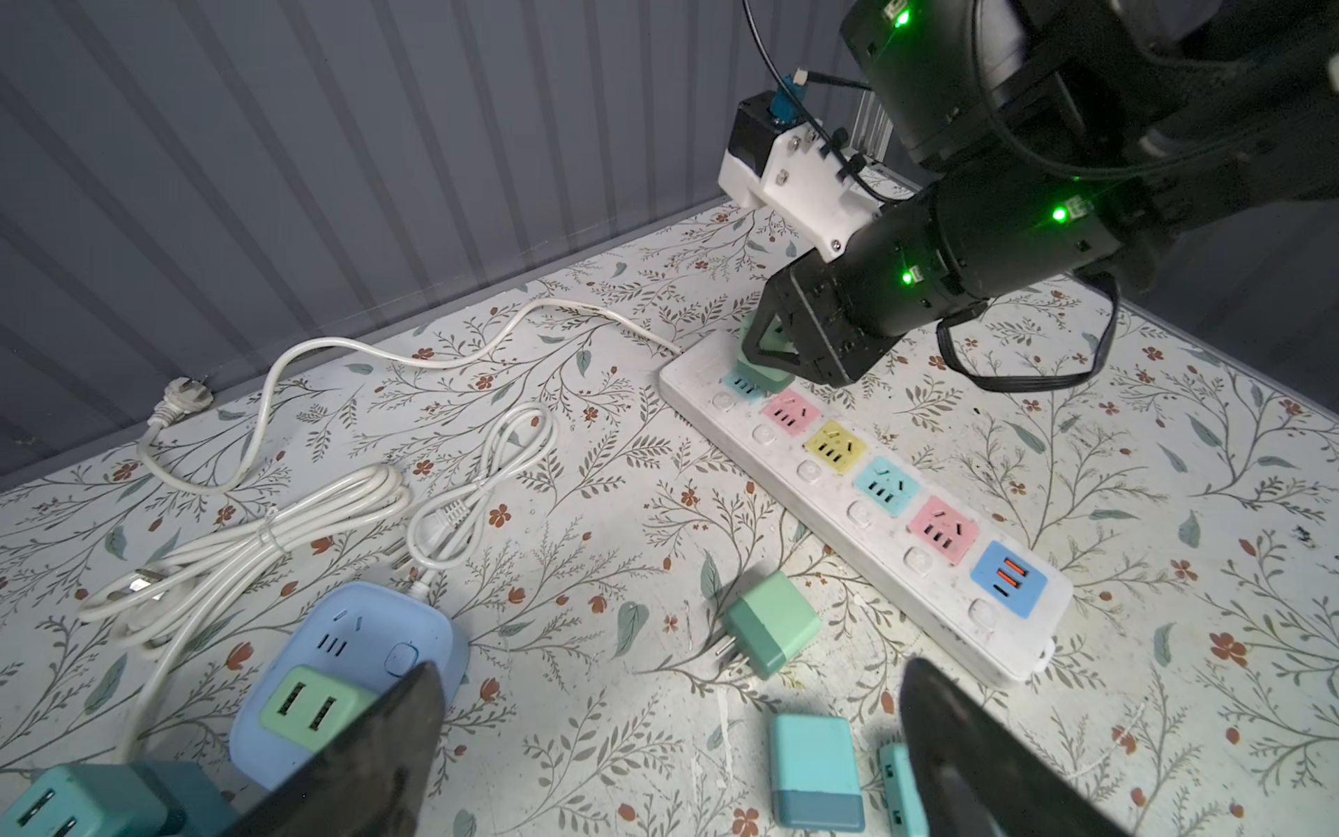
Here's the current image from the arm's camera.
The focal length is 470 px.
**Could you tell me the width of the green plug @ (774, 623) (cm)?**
Maybe 5.0 cm.

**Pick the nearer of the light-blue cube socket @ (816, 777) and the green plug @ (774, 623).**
The light-blue cube socket is closest.

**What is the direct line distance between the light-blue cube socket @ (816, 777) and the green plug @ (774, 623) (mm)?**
Approximately 71 mm.

